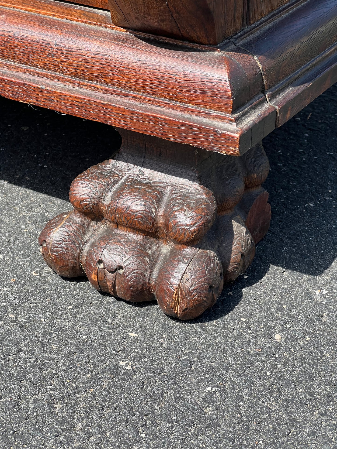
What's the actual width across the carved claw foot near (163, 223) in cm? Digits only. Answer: 13.9
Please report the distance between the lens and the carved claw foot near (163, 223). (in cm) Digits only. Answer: 60.8
